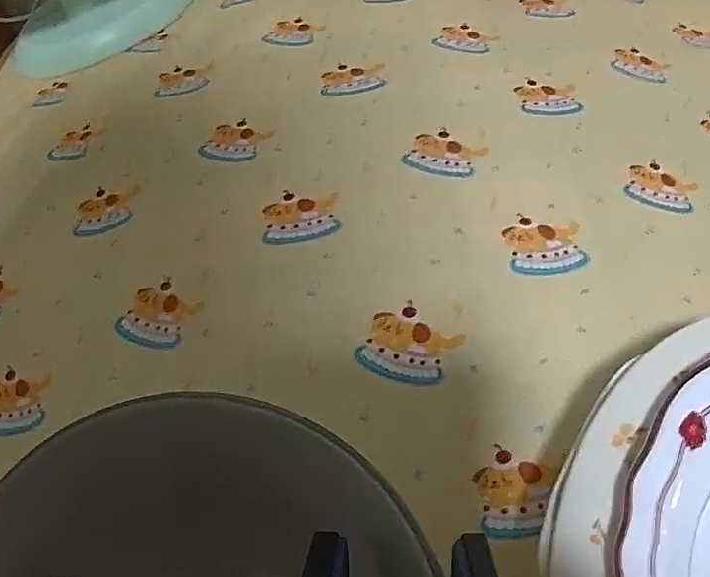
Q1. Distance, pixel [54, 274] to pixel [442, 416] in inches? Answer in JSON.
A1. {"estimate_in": 8.4}

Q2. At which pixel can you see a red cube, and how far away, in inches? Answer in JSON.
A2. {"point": null, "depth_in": null}

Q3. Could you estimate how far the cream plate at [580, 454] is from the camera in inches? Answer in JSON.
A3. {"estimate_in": 6.8}

